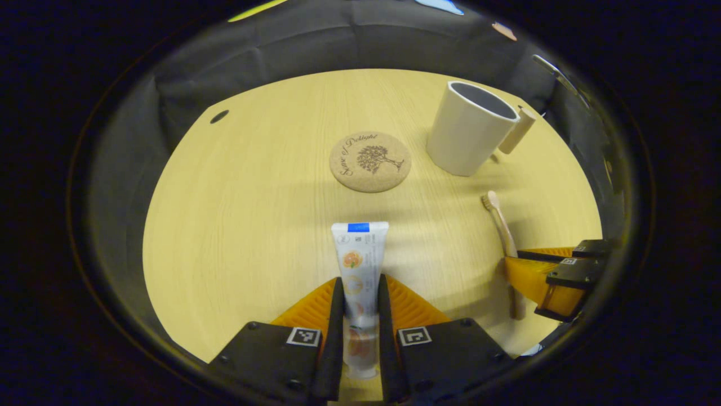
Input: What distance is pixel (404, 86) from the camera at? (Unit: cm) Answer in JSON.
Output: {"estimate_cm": 30.1}
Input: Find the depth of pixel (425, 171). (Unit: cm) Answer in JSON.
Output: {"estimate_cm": 20.5}
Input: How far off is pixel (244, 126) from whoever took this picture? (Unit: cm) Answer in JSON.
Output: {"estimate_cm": 26.0}
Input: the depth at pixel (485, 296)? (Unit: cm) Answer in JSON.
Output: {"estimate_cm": 14.2}
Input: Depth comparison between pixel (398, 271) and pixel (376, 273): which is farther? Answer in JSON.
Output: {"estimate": "pixel (398, 271)"}
